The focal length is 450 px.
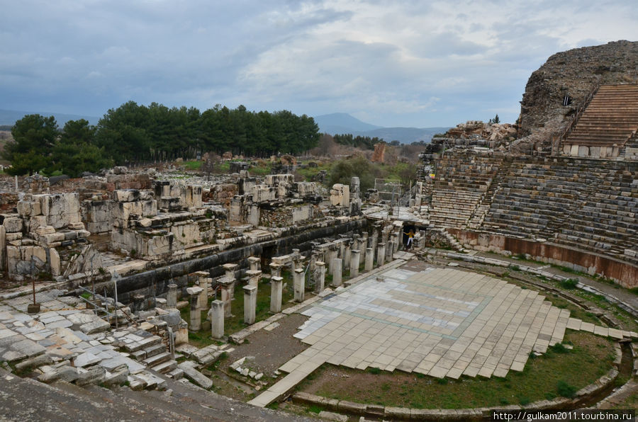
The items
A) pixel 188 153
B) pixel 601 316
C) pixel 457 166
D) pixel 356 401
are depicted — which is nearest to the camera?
pixel 356 401

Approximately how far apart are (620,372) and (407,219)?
1220 centimetres

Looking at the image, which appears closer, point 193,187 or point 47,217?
point 47,217

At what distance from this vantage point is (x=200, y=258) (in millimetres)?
13531

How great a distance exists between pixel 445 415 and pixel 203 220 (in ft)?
30.2

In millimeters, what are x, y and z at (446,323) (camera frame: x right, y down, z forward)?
(3313, 2943, 11805)

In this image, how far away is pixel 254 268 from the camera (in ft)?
41.1

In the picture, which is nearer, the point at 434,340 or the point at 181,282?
the point at 434,340

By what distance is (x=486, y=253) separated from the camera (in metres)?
19.0

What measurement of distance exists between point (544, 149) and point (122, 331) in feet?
78.2

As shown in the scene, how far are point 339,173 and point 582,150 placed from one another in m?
19.1

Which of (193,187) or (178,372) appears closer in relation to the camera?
(178,372)

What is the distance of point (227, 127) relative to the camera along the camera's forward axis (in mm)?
51812

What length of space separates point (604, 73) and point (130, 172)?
32949 millimetres

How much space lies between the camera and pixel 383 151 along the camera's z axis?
62.2m

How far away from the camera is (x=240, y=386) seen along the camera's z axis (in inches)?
336

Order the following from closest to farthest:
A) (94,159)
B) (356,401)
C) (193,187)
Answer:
1. (356,401)
2. (193,187)
3. (94,159)

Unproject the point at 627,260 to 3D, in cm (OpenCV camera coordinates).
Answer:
(1039, 168, 1527)

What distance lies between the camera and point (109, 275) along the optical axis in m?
11.3

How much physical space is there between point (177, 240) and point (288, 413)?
24.9 ft

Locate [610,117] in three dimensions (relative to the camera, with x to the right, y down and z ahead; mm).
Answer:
(16032, -5123, 24922)

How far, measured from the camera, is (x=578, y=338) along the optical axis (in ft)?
37.0

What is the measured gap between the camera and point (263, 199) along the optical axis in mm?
17125
